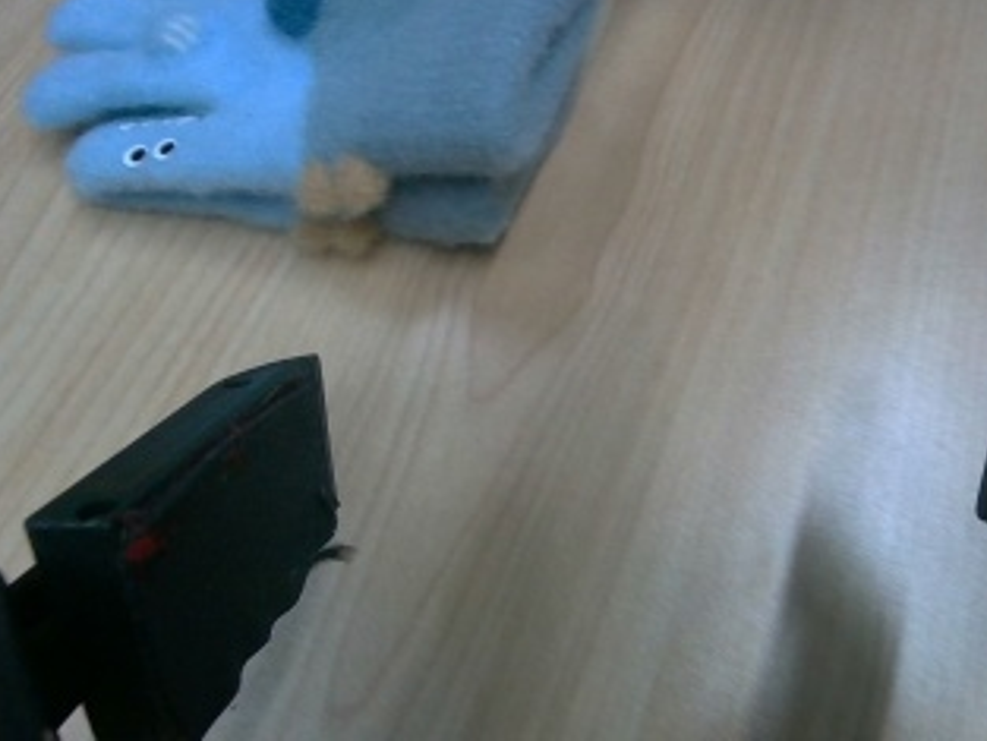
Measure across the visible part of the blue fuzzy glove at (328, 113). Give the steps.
Real span ≈ 12.2 cm
Edge pixels: (26, 113), (562, 113)
Apparent span = 562 - 26 = 536 px
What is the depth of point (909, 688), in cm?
11.2
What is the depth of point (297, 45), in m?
0.15
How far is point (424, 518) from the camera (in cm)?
12.5
